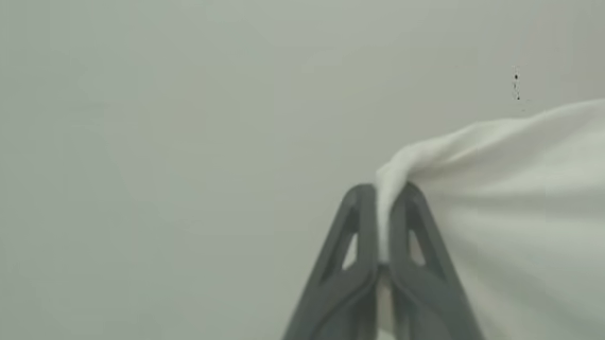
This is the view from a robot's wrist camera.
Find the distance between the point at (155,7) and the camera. 631 mm
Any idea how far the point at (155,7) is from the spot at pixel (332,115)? 235 mm
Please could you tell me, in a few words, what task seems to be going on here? Picking up or handling white fabric
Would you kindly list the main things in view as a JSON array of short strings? ["grey gripper fingers", "white cloth", "plain pale background surface"]
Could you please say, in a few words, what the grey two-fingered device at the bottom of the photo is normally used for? Gripping and holding objects
